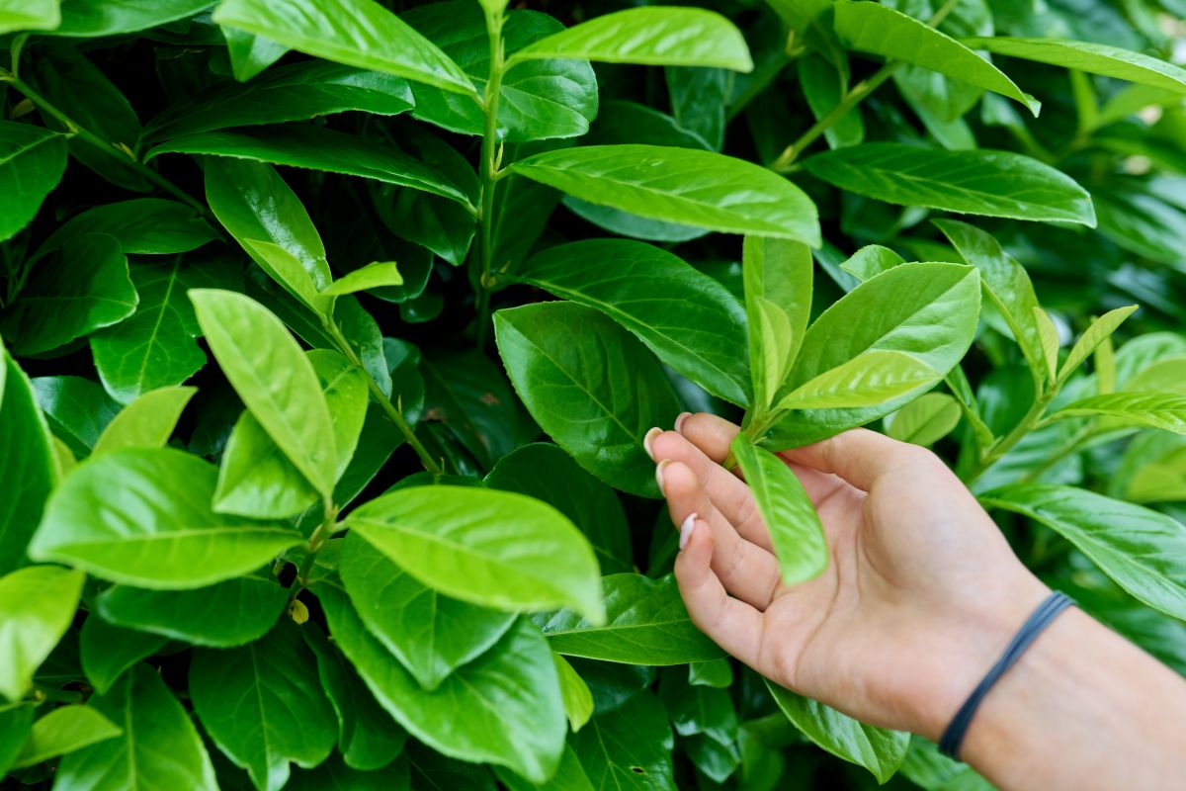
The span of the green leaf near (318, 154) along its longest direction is ten centimetres.
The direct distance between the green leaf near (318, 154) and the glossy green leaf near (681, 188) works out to eleven centimetres.
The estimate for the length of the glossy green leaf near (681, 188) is nine centimetres.
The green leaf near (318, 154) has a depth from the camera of thirty-eight centimetres.
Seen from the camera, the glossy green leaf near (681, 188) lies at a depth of thirty-six centimetres.
